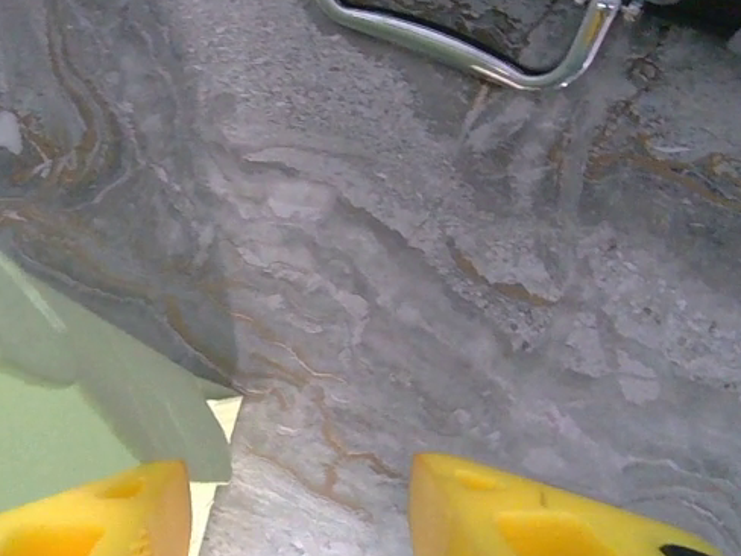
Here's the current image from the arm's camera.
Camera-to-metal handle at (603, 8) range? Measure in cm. 17.7 cm
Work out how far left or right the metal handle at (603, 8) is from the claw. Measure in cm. right: 9.3 cm
